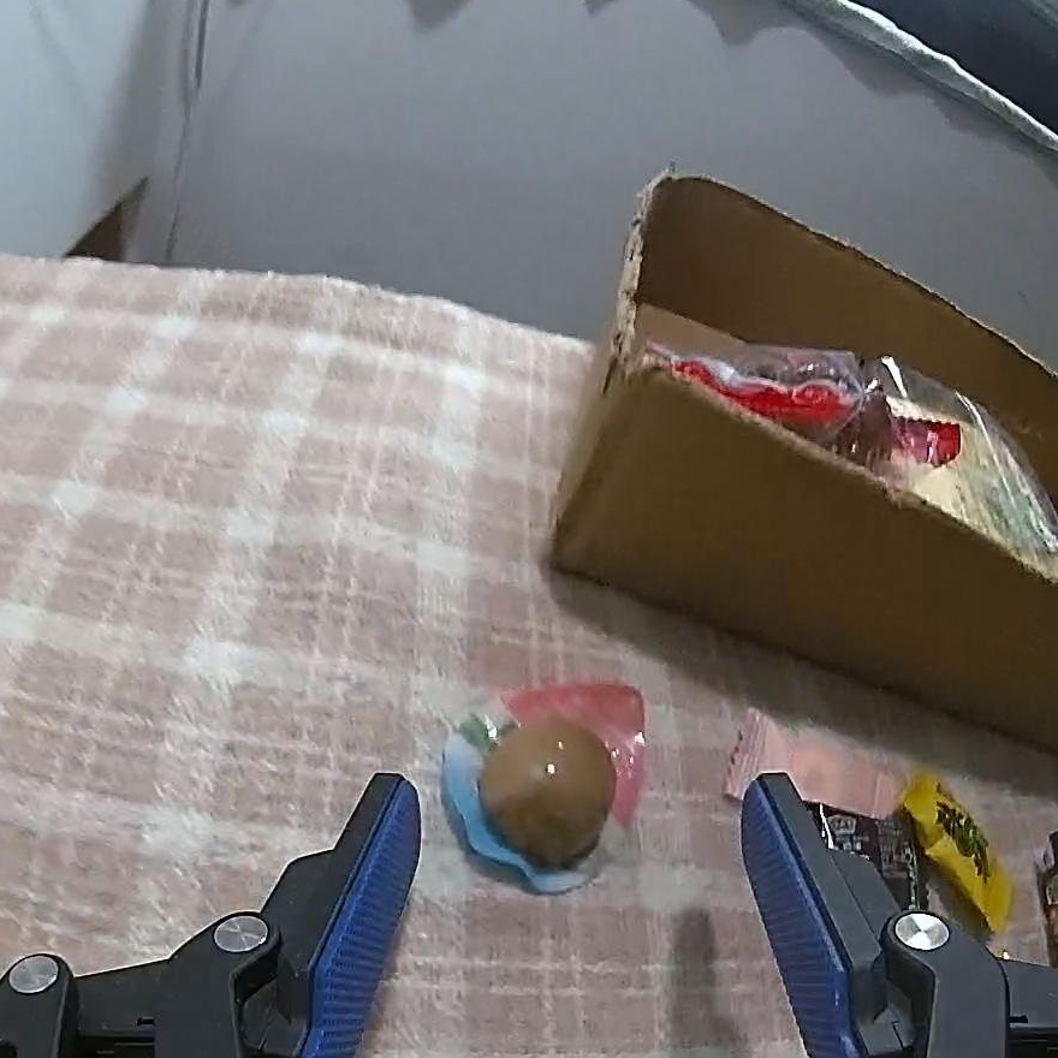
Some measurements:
Is pulling the brown round chocolate at [545, 773] to the right in the photo a way to move it away from the yellow packet at [952, 838]?
a) no
b) yes
a)
If this photo were rotated 90 degrees counterclockwise, would the brown round chocolate at [545, 773] be below or above the yellow packet at [952, 838]?
a) above
b) below
b)
